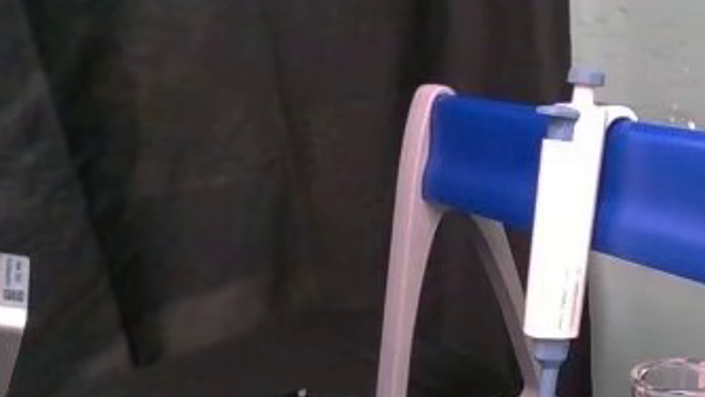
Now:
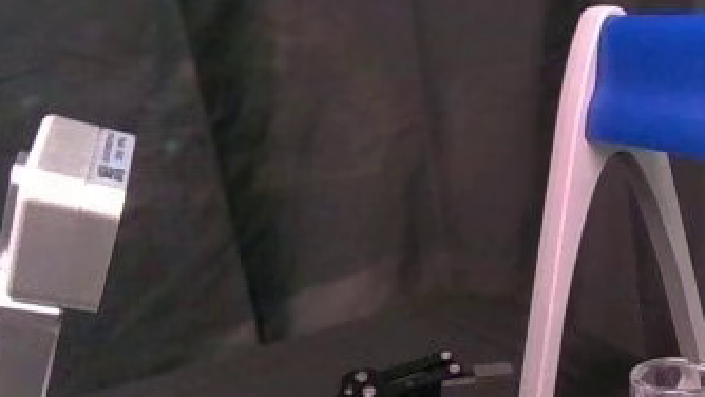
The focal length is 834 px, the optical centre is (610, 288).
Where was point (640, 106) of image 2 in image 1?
[463, 178]
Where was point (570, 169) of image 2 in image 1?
[411, 221]
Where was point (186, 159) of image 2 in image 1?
[54, 200]
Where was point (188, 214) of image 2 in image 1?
[58, 251]
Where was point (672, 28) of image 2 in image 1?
[488, 114]
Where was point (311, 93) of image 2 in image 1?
[176, 133]
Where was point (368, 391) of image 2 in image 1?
out of view
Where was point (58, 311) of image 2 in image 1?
out of view
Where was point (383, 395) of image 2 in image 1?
out of view
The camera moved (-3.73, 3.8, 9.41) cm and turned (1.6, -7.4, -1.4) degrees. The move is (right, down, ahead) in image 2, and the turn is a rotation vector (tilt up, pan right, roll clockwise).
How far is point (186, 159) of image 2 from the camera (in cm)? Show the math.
In image 1: (54, 200)
Lens distortion: too large to triangulate
Estimated depth ≈ 65.1 cm
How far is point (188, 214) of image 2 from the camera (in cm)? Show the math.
In image 1: (58, 251)
Lens distortion: small
Without the rotation = (58, 251) rotated by (-1.6, 7.4, 1.4) degrees = (203, 265)
Shift in y = 265 − 214 = 51 px
Pixels from centre = 265 − 288 = -23 px
Depth = (focal length × move down − pixels from centre × move ahead) ÷ shift = (834 × 3.8 − (-23) × 9.41) ÷ 51 = (3169.2 − (-216.43)) ÷ 51 = 3385.63 ÷ 51 = 66.4 cm
